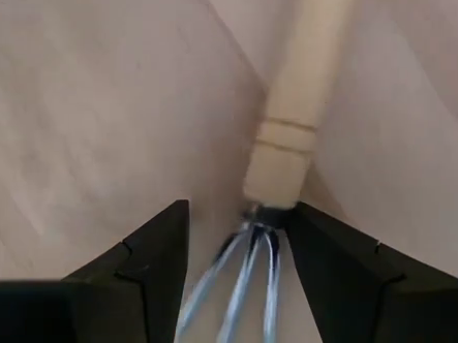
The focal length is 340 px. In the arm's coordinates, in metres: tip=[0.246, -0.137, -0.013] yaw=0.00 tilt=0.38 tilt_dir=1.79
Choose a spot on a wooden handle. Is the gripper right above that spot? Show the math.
Wooden handle: pixel (302, 85)
Where the gripper would land: (242, 218)
Gap right in the picture ≈ 0.016 m
Gap up in the picture ≈ 0.039 m
Picture right, in the arm's axes = (cos(yaw), sin(yaw)) = (cos(0.00), sin(0.00)) = (1.000, 0.000)
Picture up, in the arm's axes = (-sin(yaw), cos(yaw)) = (0.000, 1.000)
Move = gap right × picture right + gap up × picture up = 0.016 × (1.000, 0.000) + 0.039 × (0.000, 1.000) = (0.016, 0.039) m
Goal = tip + move = (0.246, -0.137) + (0.016, 0.039) = (0.262, -0.098) m
Distance to move = √(0.016² + 0.039²) = 0.042 m
Lined up (within 0.02 m)? 0.042 ≥ 0.02, so no
